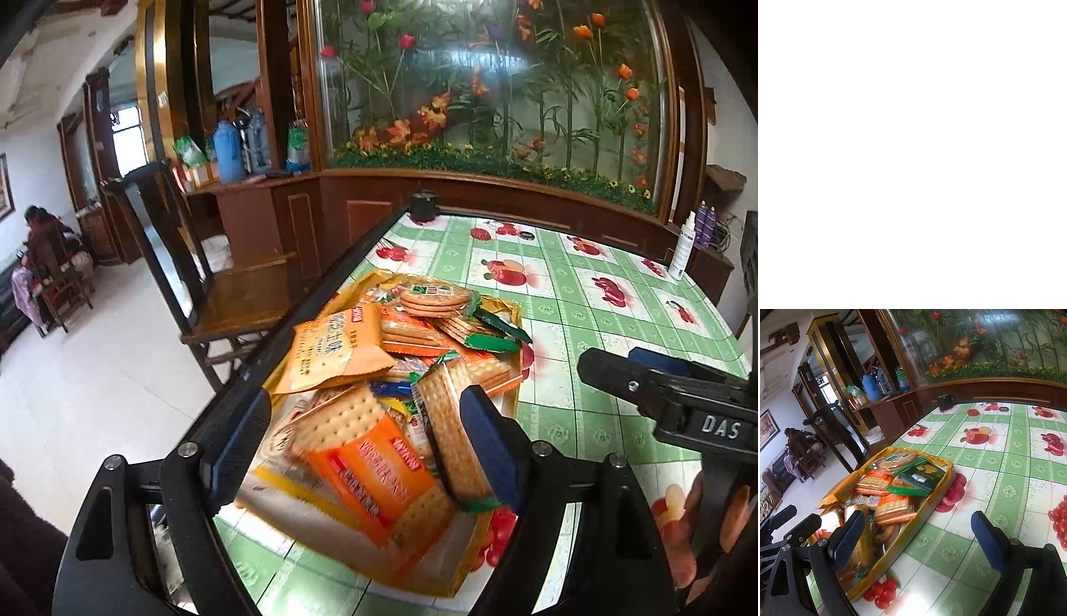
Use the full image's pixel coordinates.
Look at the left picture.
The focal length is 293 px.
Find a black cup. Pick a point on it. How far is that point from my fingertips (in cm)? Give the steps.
Where the fingertips would meet: pixel (363, 386), depth ~ 13.1 cm
Black cup: pixel (423, 206), depth ~ 59.2 cm
Forward = object depth - fingertip depth = 59.2 - 13.1 = 46.1 cm
Right of the fingertips ~ 12.6 cm
Down from the fingertips ~ -25.7 cm
Straight-line distance = sqrt(forward**2 + right**2 + down**2) = sqrt(46.1**2 + 12.6**2 + (-25.7)**2) = 54.3 cm
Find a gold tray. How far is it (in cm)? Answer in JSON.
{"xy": [514, 311], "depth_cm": 29.1}
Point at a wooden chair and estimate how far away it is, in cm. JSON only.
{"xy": [209, 284], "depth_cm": 99.9}
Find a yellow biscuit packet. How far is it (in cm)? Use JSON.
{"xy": [332, 354], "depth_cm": 18.6}
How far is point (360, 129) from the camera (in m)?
1.20
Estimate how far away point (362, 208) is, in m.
1.36
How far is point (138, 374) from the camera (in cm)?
127.2
